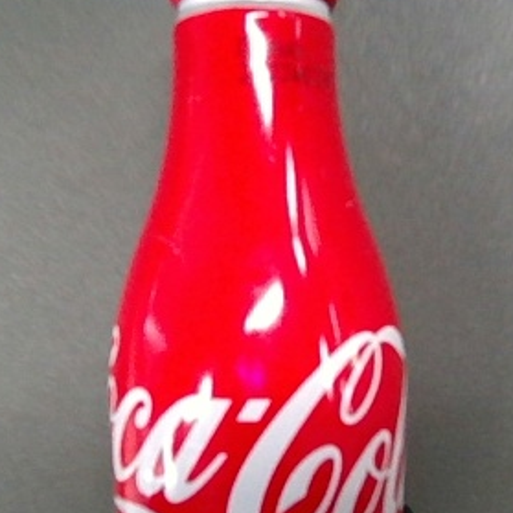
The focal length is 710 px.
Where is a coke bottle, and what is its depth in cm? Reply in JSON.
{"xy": [262, 388], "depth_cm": 9.9}
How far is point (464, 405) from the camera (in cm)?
16.4
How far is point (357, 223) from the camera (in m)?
0.11
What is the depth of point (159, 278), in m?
0.10
